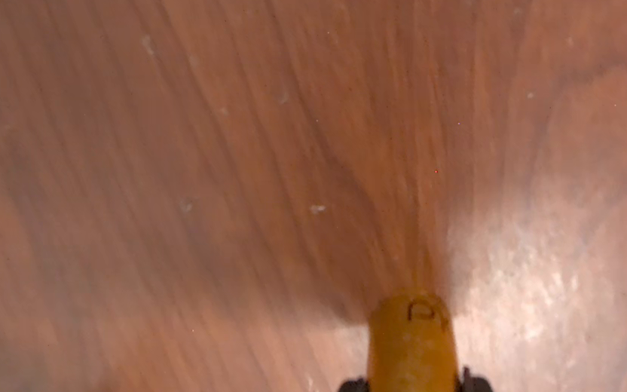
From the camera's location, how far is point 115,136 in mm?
109

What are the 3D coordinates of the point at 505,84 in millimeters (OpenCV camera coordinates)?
(37, -20, 92)

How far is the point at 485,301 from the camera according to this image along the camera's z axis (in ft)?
0.363

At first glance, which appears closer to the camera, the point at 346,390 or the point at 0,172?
the point at 346,390

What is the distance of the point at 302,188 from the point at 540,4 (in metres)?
0.058

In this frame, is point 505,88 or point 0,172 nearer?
point 505,88

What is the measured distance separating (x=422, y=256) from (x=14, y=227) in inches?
3.29

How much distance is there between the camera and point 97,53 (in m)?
0.103

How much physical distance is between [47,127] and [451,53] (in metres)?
0.080

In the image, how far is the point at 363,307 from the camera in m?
0.115

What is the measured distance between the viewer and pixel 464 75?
0.302 feet

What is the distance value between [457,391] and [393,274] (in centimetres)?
2.7

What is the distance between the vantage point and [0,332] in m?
0.132

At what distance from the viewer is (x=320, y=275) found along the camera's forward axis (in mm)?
114

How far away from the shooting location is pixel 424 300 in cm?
10.6

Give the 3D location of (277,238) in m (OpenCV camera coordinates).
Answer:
(-0.006, 0.008, 0.112)

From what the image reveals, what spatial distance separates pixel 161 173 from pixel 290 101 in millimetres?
30

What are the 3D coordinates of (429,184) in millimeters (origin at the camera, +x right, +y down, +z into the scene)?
(24, -2, 102)

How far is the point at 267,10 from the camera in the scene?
0.094 metres

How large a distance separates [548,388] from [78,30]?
12.2 centimetres

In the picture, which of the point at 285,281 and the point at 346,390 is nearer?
the point at 346,390
